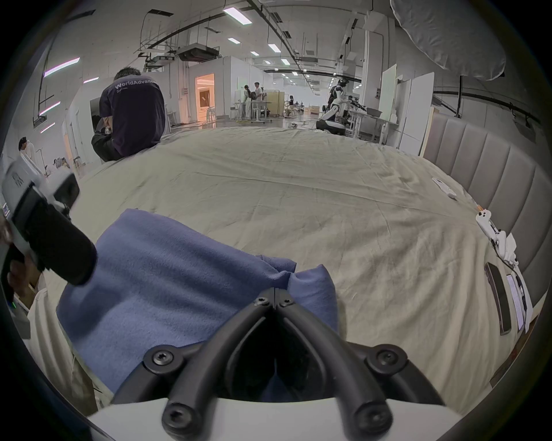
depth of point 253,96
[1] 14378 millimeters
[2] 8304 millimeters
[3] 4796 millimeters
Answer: 3
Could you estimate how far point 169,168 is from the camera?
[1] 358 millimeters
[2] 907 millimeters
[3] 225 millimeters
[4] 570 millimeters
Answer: 1
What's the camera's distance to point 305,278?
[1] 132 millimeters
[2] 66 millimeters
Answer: 1
